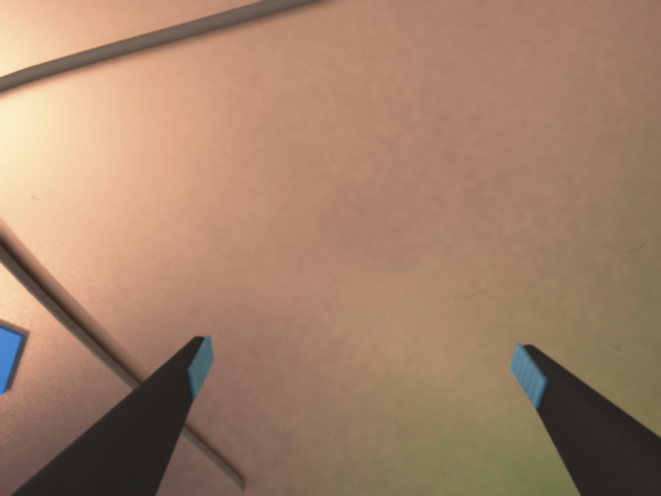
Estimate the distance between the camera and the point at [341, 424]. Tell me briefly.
Estimated at 22.4 cm.
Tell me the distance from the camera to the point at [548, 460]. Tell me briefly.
23.8 cm or so.
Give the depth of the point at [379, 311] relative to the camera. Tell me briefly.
I'd estimate 18.9 cm.
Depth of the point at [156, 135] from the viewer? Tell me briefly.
Depth: 15.2 cm.
